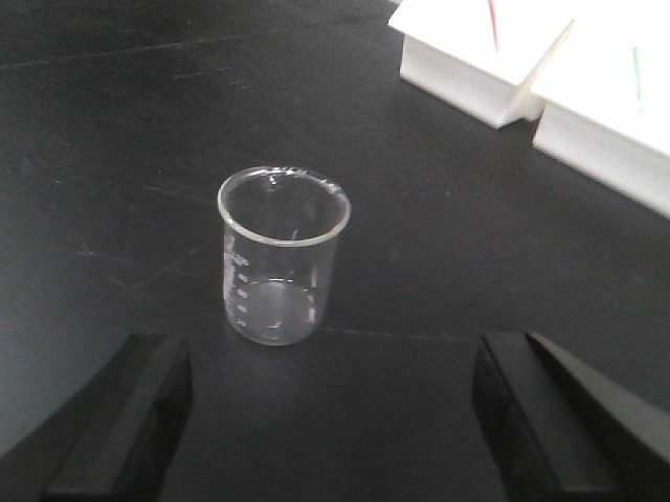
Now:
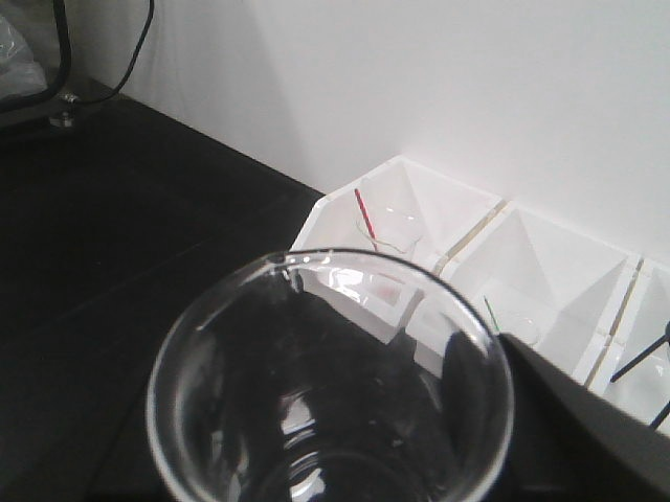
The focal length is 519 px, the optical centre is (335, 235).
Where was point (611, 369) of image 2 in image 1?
out of view
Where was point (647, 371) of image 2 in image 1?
out of view
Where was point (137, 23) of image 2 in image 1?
out of view
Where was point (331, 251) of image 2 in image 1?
moved
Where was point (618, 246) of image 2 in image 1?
out of view
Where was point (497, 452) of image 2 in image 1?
on the gripper
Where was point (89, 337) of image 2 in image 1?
[175, 66]
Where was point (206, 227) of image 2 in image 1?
[308, 17]
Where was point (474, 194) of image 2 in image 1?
out of view
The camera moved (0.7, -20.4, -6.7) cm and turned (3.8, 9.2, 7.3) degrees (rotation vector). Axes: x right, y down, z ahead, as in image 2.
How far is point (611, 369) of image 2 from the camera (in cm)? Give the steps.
Same point in image 1: out of view, so can't triangulate
Depth ~ 45.6 cm
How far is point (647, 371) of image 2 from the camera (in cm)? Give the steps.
Same point in image 1: out of view, so can't triangulate
Depth ~ 55.2 cm
